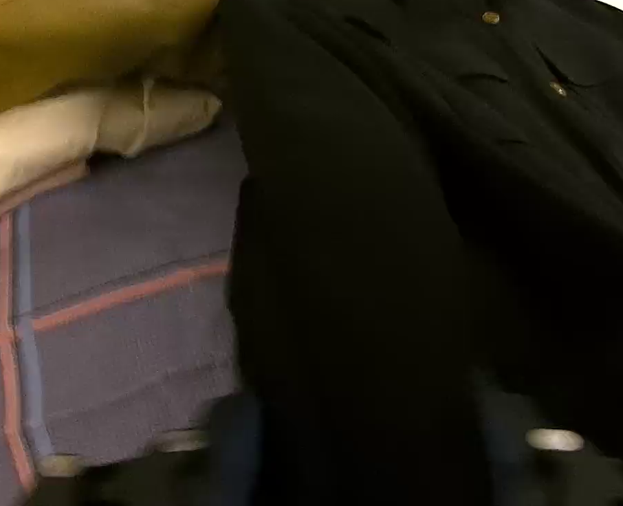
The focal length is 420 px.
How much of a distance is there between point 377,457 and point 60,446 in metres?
0.09

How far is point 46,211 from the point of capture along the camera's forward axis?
0.474ft

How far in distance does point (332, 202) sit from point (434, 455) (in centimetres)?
6.3

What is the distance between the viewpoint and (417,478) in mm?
76

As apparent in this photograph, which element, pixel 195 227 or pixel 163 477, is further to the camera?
pixel 195 227

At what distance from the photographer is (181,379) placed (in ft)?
0.38

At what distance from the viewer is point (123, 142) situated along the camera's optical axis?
15.0cm

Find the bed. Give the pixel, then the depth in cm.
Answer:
(104,262), 13.4 cm

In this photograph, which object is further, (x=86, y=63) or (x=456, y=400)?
(x=86, y=63)

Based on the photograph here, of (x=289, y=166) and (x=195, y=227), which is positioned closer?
(x=289, y=166)

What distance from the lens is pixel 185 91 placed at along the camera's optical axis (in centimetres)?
16.1

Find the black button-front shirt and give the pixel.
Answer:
(503, 194)

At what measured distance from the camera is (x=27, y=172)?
0.13 m

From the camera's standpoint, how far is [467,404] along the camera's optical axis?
0.271ft

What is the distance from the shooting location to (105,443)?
0.337 feet

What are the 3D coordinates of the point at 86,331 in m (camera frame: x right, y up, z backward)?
(-0.073, -0.025, -0.121)

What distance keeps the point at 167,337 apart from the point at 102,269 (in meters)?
0.04

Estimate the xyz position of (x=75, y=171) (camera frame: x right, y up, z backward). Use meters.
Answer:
(-0.097, 0.032, -0.151)
